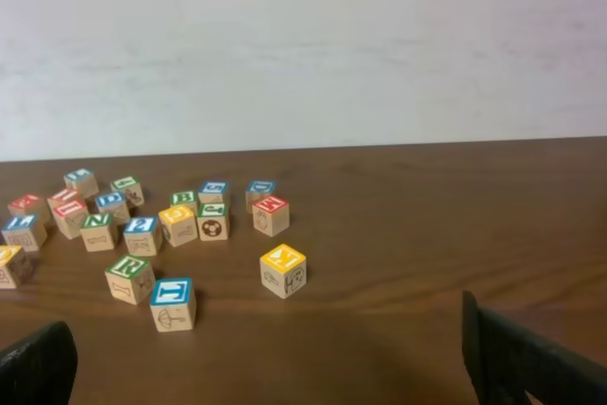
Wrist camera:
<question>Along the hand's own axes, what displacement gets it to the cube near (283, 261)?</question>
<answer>right by 1.9 centimetres, down by 10.7 centimetres, forward by 21.3 centimetres</answer>
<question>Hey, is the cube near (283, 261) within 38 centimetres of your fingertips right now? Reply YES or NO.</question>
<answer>YES</answer>
